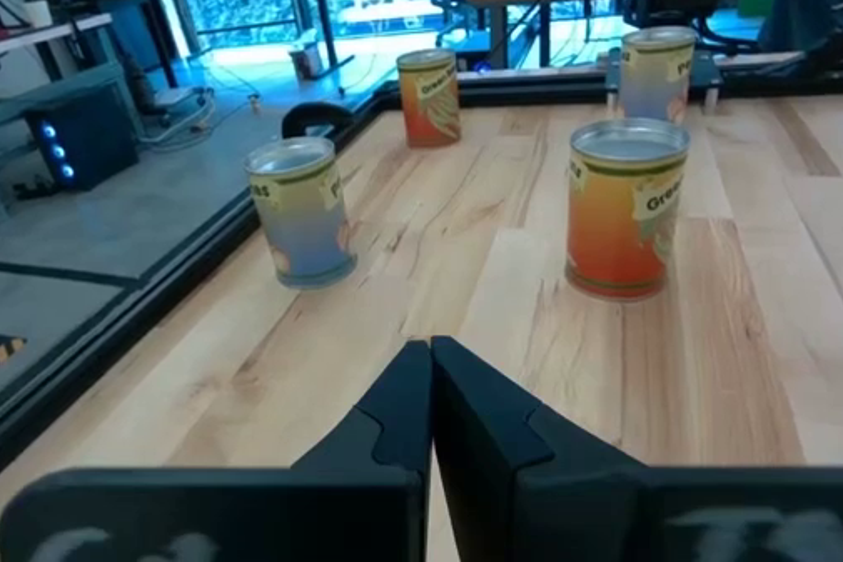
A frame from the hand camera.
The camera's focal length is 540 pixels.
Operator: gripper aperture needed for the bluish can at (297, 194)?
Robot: About 2.4 inches
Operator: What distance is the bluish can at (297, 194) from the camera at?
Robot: About 14.9 inches
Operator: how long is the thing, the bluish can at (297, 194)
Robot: About 4.5 inches
